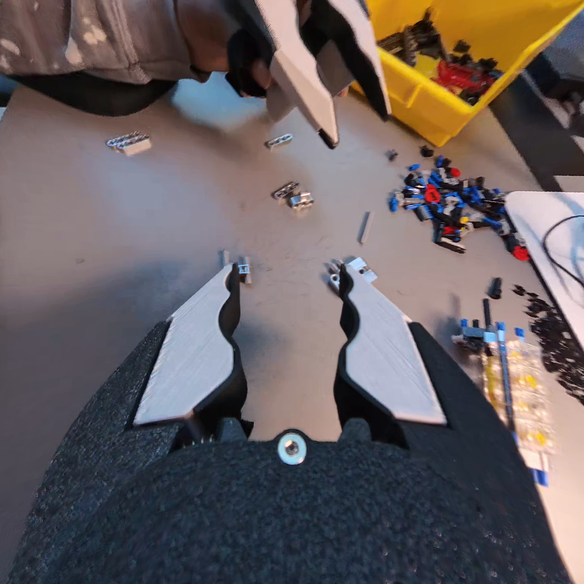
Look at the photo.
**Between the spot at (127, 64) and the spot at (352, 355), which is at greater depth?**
It's the spot at (127, 64).

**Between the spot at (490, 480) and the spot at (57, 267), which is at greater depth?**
It's the spot at (57, 267).

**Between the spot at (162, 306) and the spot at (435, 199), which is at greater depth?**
It's the spot at (435, 199).

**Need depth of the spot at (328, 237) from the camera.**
I'd estimate 228 millimeters.

